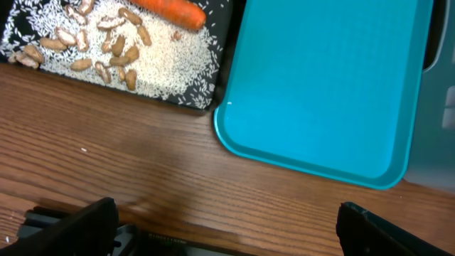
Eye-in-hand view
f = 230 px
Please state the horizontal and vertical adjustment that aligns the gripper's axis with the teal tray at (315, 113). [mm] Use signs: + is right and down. [+127, +56]
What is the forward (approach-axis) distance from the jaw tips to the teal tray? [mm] 240
